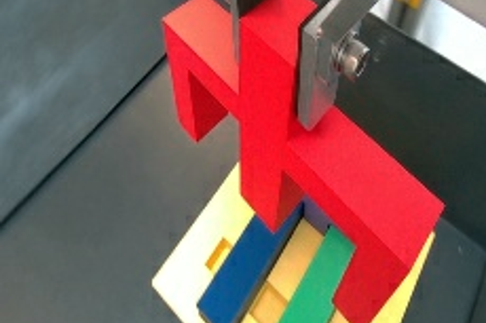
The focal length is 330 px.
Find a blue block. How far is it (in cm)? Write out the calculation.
Location: (241, 275)
Opposite edges: (231, 254), (268, 275)
Size in pixels = sqrt((268 - 231)^2 + (275 - 254)^2) = 43 px
Real size ≈ 4.2 cm
Depth = focal length * real size / size in pixels = 330 * 4.2 / 43 = 32.2 cm
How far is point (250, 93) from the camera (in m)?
0.15
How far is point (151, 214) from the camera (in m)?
0.45
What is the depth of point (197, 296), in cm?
35.2
